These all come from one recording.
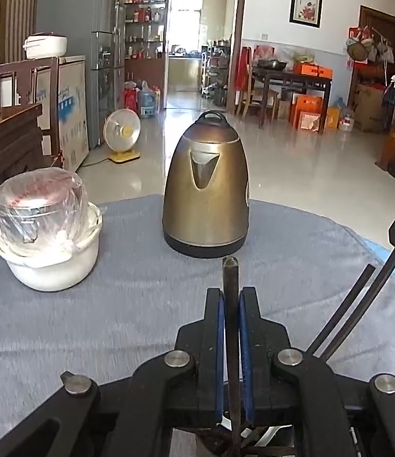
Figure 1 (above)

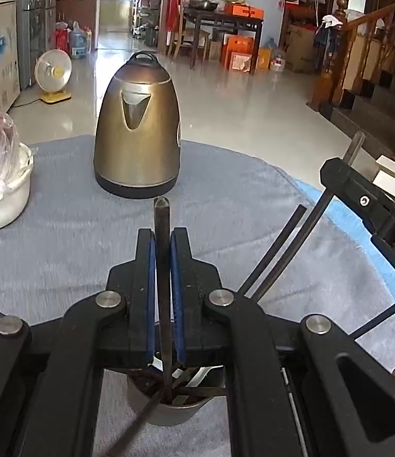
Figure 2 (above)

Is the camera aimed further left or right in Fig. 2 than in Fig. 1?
Right
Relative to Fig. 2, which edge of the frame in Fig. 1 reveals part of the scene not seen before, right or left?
Left
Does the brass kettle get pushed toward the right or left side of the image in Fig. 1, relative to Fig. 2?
Right
